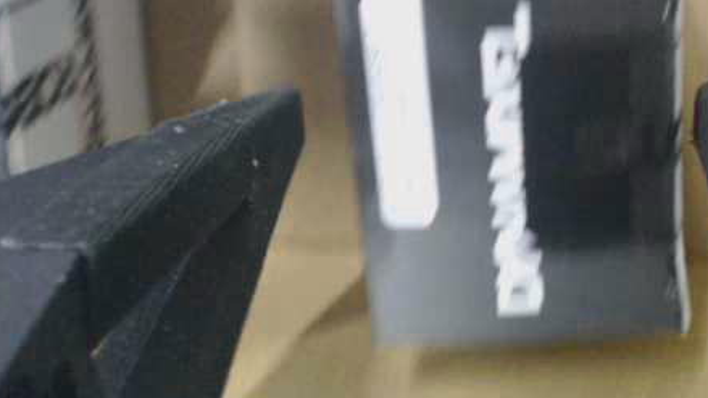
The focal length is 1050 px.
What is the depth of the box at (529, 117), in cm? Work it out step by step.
Real size: about 4.6 cm
Edges: (353, 127), (680, 110)
Apparent size = sqrt((680 - 353)^2 + (127 - 110)^2) = 327 px
Depth = focal length * real size / apparent size = 1050 * 4.6 / 327 = 14.8 cm
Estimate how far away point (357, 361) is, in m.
0.178
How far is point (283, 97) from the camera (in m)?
0.146
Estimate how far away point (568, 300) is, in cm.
16.0
